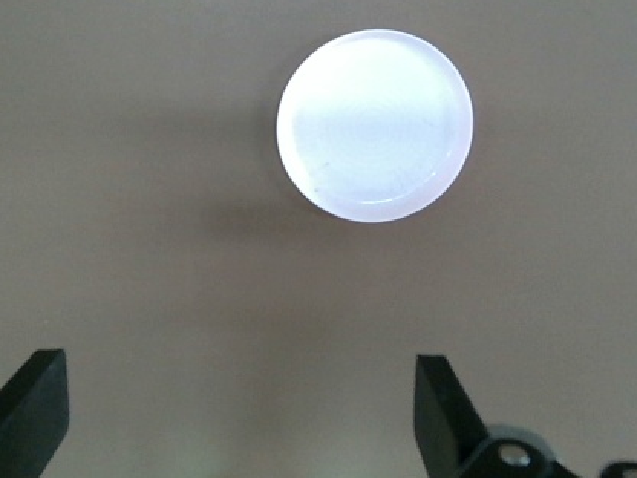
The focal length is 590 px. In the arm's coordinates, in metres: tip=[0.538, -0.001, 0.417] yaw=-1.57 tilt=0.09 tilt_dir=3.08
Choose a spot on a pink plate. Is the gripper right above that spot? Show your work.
Pink plate: at (374, 124)
Spot straight below the gripper: (272, 125)
Offset right in the image ≈ 0.098 m
Offset up in the image ≈ 0.002 m
Image right, in the arm's axes = (cos(yaw), sin(yaw)) = (cos(-1.57), sin(-1.57)) = (0.001, -1.000)
Image up, in the arm's axes = (-sin(yaw), cos(yaw)) = (1.000, 0.001)
Move = offset right × image right + offset up × image up = 0.098 × (0.001, -1.000) + 0.002 × (1.000, 0.001) = (0.002, -0.098) m
Goal = tip + move = (0.538, -0.001) + (0.002, -0.098) = (0.540, -0.099) m
Distance to move = √(0.002² + (-0.098)²) = 0.098 m
Lined up (within 0.02 m)? 0.098 ≥ 0.02, so no
